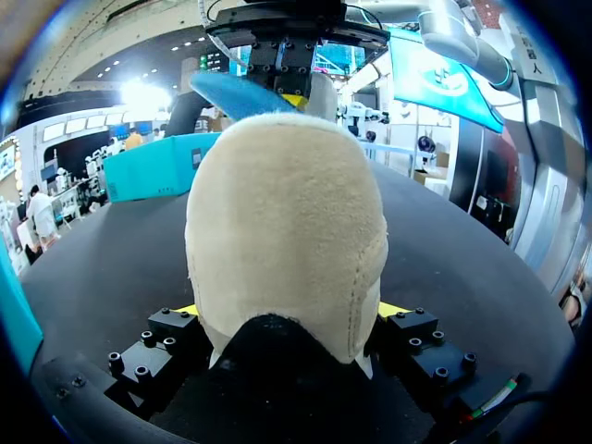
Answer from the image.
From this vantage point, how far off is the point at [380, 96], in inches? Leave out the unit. 159.8
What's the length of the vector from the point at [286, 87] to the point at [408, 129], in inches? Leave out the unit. 173.0
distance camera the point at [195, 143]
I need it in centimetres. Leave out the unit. 43.7
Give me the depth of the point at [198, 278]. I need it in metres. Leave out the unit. 0.059
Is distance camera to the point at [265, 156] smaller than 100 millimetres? Yep
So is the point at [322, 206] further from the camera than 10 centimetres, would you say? Nope
